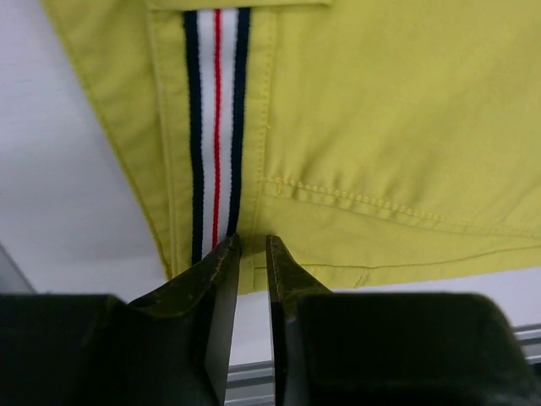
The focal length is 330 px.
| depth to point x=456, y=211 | 16.0 cm |
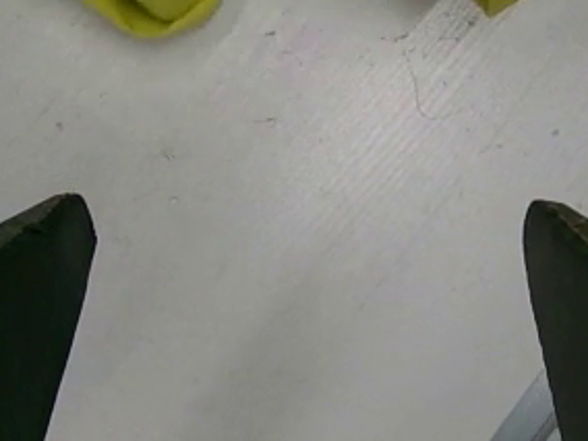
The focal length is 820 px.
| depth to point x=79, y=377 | 35.3 cm |
